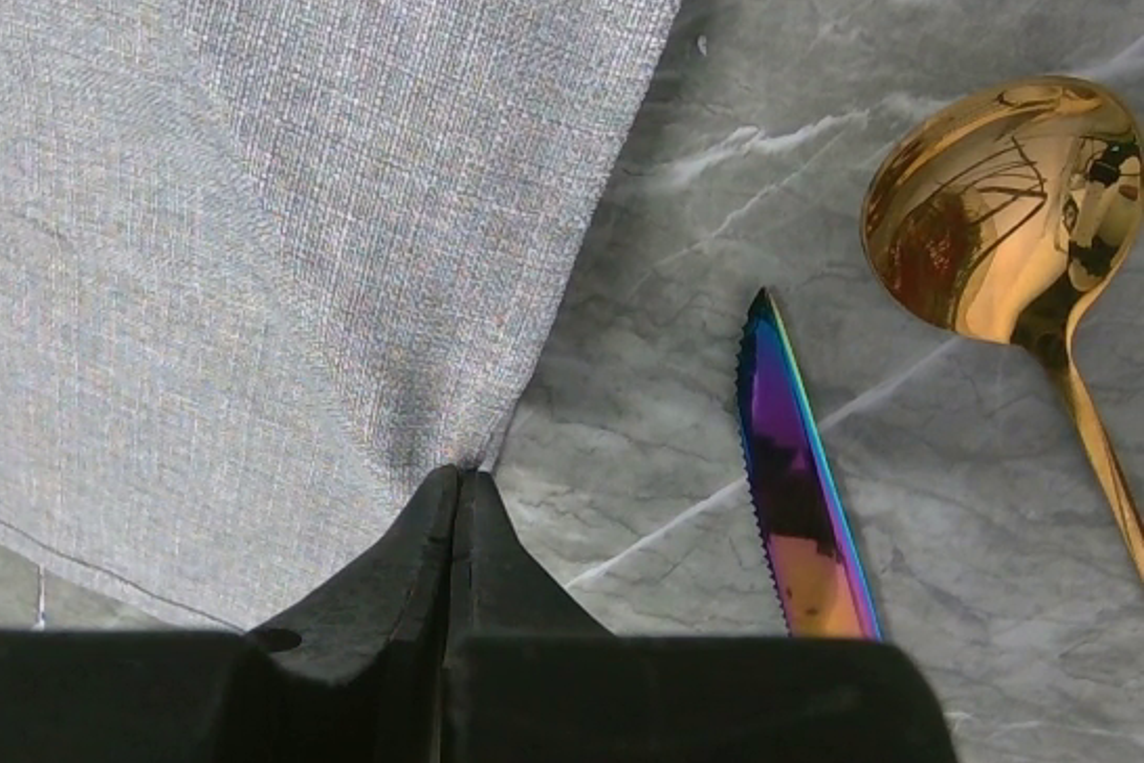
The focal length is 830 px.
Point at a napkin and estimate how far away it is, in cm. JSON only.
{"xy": [223, 164], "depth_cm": 17.5}
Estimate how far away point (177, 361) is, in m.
0.209
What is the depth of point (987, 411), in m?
0.158
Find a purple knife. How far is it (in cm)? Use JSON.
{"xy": [799, 499], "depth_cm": 17.5}
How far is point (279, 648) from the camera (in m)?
0.072
